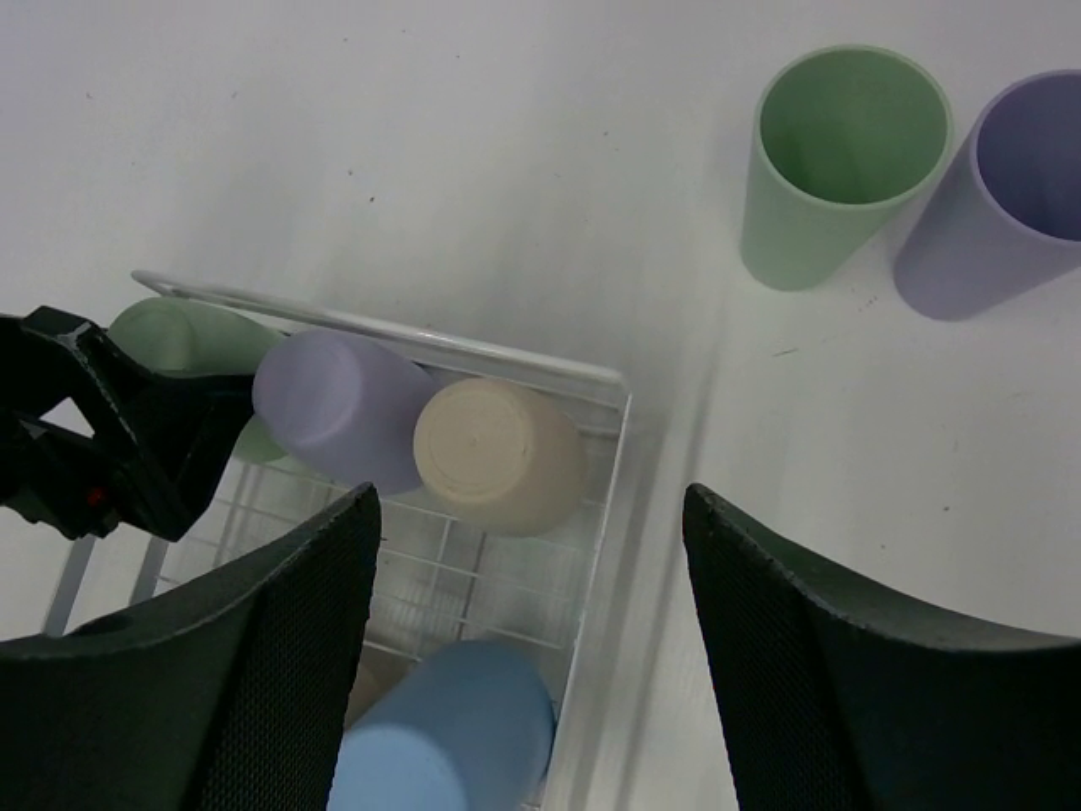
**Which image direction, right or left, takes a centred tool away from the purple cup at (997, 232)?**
Left

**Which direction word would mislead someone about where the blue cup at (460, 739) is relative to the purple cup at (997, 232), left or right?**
Right

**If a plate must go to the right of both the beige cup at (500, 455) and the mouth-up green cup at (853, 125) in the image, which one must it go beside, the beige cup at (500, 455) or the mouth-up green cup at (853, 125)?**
The mouth-up green cup

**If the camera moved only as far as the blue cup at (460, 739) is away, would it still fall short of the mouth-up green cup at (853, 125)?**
Yes

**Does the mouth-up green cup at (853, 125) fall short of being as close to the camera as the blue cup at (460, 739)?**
Yes

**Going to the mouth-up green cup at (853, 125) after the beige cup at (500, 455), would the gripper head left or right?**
Right

